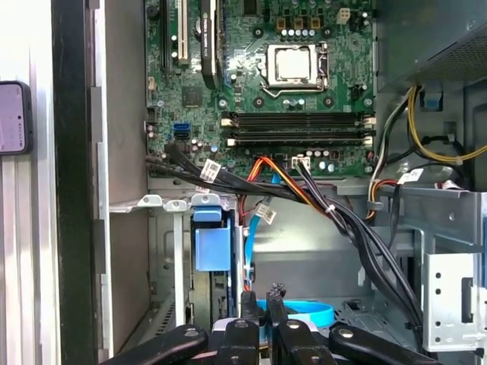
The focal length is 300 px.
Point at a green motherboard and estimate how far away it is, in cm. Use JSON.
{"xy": [288, 94], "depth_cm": 32.3}
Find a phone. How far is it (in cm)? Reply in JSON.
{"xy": [16, 104], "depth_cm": 32.1}
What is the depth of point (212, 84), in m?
0.276
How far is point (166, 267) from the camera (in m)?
0.338
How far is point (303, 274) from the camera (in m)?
0.346
